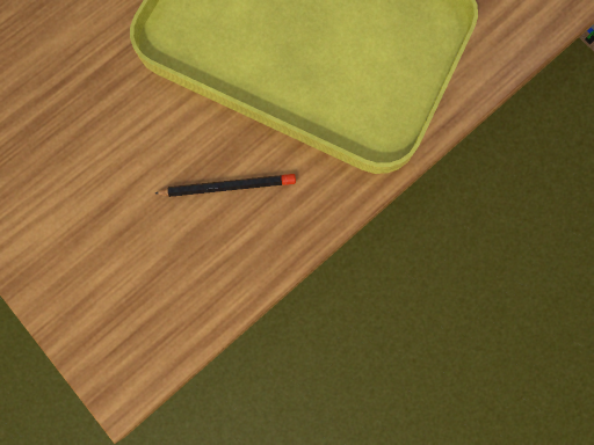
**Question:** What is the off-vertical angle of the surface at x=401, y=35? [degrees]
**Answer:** 90°

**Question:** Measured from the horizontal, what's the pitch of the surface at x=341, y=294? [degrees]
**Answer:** 0°

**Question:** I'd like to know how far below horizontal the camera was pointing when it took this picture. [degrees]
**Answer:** 79°

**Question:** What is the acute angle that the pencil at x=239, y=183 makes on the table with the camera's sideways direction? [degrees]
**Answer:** 6°

